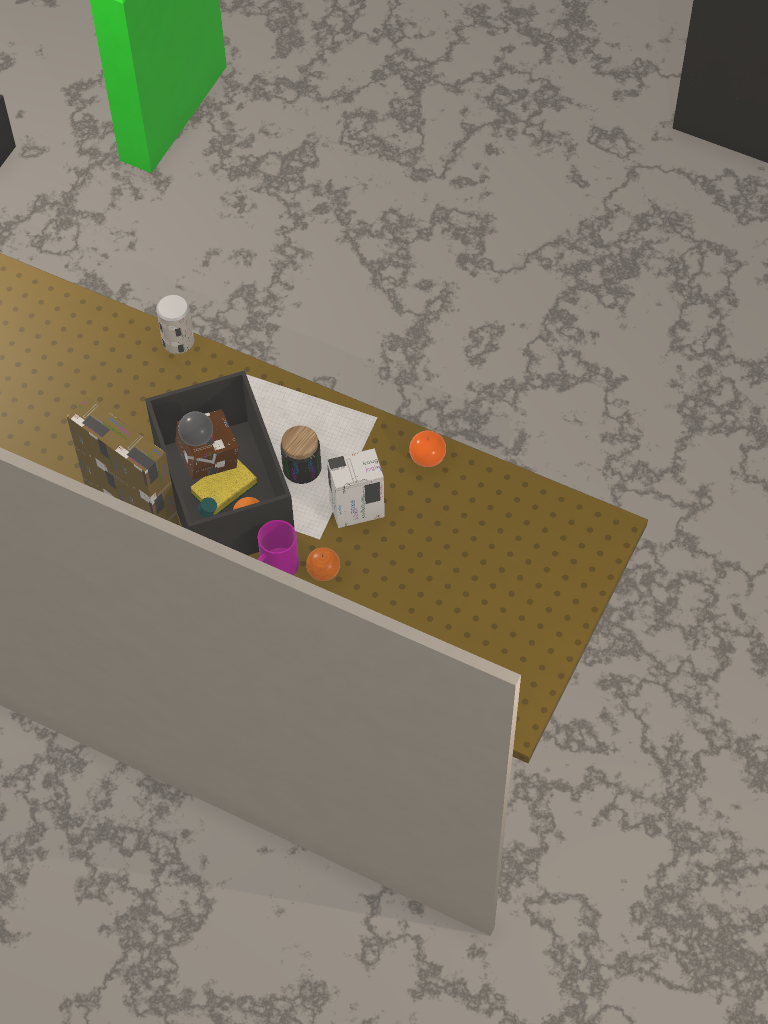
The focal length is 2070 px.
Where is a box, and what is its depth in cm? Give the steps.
Pixel: (215, 445)
Opposite edges: (180, 452), (233, 437)
Apparent size = sqrt((233 - 180)**2 + (452 - 437)**2) = 55 px
Real size ~ 10.8 cm
Depth = focal length * real size / apparent size = 2070 * 10.8 / 55 = 406.5 cm
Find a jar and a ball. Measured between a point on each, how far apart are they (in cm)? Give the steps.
Jar: at (300, 454), depth ~ 398.6 cm
Ball: at (195, 428), depth ~ 393.5 cm
Offset across the image ~ 20.3 cm
Depth offset = 398.6 - 393.5 = 5.1 cm
Straight-line distance = sqrt(offset across the image**2 + depth offset**2) = sqrt(20.3**2 + 5.1**2) = 20.9 cm
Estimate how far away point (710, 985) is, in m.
4.183
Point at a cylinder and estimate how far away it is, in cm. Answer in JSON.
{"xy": [207, 507], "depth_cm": 398.4}
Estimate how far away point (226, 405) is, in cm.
407.5
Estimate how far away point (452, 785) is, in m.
3.668
